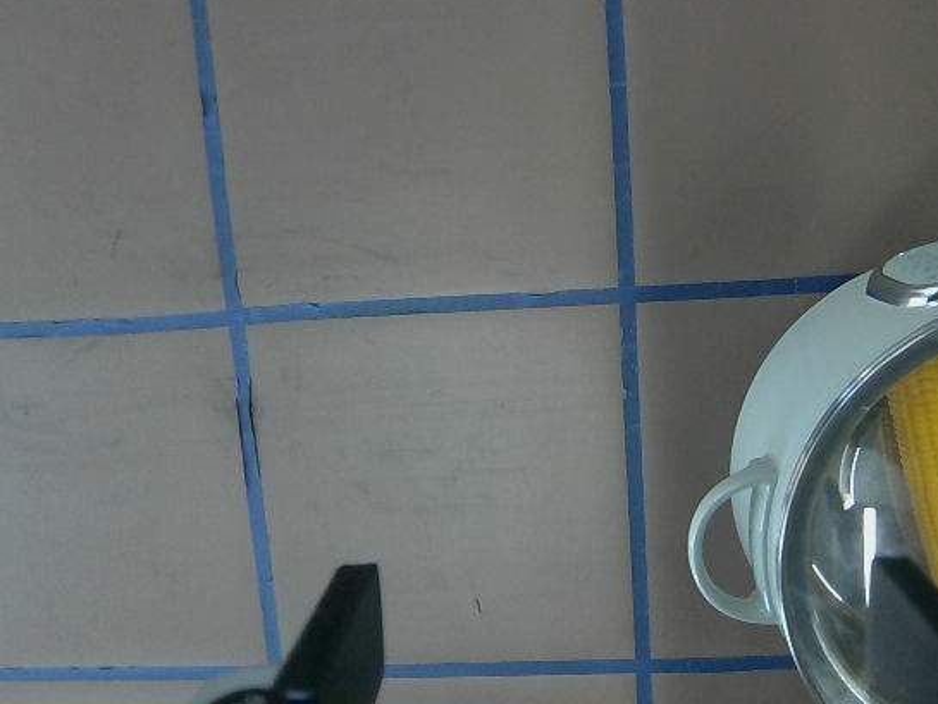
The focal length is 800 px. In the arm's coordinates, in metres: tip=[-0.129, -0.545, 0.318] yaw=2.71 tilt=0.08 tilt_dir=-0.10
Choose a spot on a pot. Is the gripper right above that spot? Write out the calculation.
Pot: at (775, 448)
Where the gripper would land: (618, 319)
Gap right in the picture ≈ 0.074 m
Gap up in the picture ≈ -0.043 m
Picture right, in the arm's axes = (cos(yaw), sin(yaw)) = (cos(2.71), sin(2.71)) = (-0.908, 0.418)
Picture up, in the arm's axes = (-sin(yaw), cos(yaw)) = (-0.418, -0.908)
Move = gap right * picture right + gap up * picture up = 0.074 * (-0.908, 0.418) + (-0.043) * (-0.418, -0.908) = (-0.049, 0.070) m
Target = tip + move = (-0.129, -0.545) + (-0.049, 0.070) = (-0.178, -0.475) m
Distance to move = sqrt((-0.049)^2 + 0.070^2) = 0.085 m
Lined up (within 0.02 m)? 0.085 >= 0.02, so no
